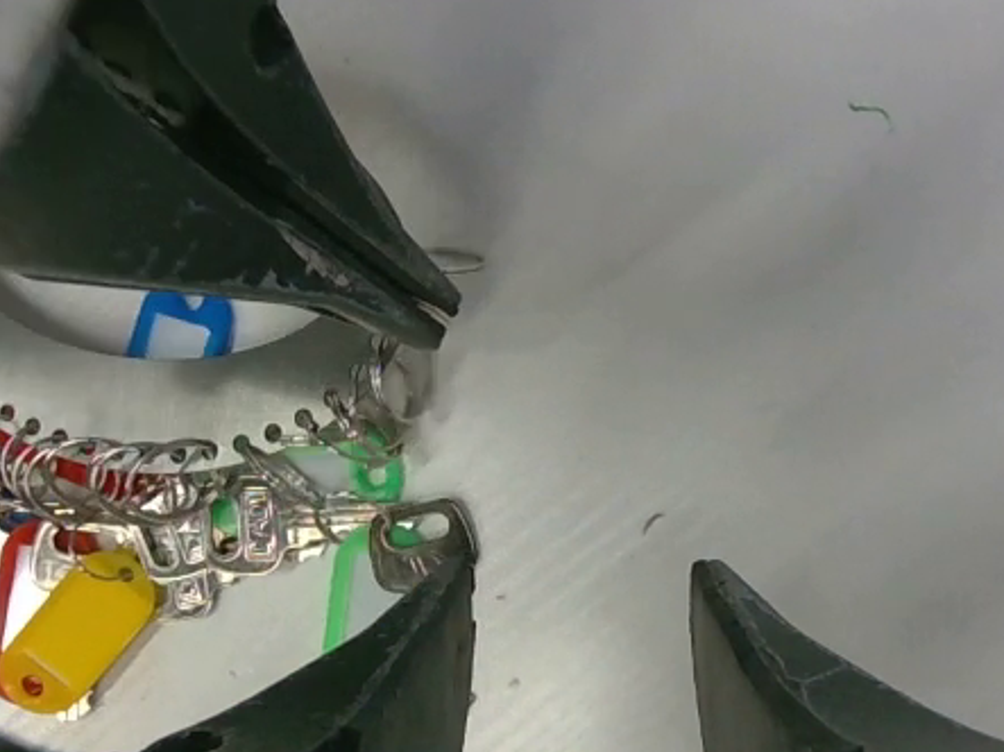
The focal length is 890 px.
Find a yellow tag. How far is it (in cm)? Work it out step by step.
Location: (91, 619)
Edge pixels: (46, 605), (115, 661)
Span in pixels = sqrt((115 - 46)**2 + (661 - 605)**2) = 89 px
True span ~ 2.1 cm
Depth = focal length * true span / span in pixels = 890 * 2.1 / 89 = 21.0 cm
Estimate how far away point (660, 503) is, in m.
0.203
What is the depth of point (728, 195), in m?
0.197
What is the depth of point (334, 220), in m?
0.138
